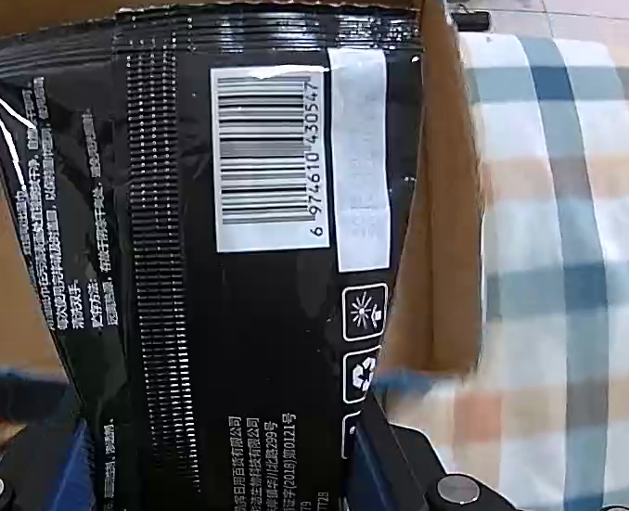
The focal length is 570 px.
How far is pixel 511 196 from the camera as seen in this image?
299 millimetres

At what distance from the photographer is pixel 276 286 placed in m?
0.084

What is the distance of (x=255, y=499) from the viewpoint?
0.094 meters

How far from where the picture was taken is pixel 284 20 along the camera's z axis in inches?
3.03

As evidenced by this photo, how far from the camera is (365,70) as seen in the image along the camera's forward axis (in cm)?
7.9

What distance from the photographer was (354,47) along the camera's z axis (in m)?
0.079

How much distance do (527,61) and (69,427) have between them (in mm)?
325

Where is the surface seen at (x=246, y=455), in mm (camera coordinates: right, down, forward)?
(-11, 33, 91)

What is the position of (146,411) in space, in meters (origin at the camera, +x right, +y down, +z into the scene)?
(-0.027, 0.025, 0.088)

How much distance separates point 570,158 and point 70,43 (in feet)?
0.955

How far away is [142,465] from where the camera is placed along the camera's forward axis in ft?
0.296

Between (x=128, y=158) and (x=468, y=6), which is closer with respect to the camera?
(x=128, y=158)

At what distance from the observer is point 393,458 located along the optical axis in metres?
0.085

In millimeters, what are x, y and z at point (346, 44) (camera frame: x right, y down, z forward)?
(5, -30, 79)

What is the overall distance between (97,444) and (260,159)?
5.5cm

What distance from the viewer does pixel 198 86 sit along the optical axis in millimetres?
76

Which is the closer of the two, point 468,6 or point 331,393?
point 331,393

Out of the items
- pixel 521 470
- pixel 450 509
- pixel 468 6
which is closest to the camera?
pixel 450 509

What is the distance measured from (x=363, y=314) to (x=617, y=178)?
27.2 centimetres

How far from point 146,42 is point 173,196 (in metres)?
0.023

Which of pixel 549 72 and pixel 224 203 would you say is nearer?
pixel 224 203

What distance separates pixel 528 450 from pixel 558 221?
12.0cm

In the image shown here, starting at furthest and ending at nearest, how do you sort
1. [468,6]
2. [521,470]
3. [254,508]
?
[468,6], [521,470], [254,508]
